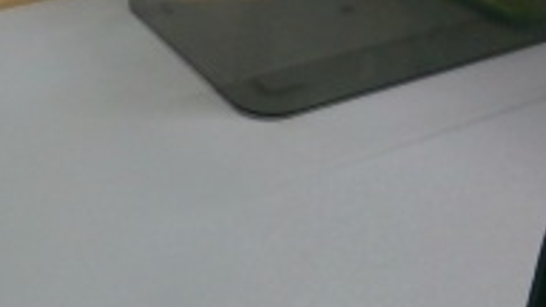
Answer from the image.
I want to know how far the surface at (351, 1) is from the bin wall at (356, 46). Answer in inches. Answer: 0.9 in
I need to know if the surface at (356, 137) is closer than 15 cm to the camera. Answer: nope
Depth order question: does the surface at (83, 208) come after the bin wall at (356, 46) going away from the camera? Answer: nope
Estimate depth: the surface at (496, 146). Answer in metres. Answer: 0.285 m
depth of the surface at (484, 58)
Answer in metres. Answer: 0.346 m
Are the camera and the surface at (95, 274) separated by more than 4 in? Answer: yep
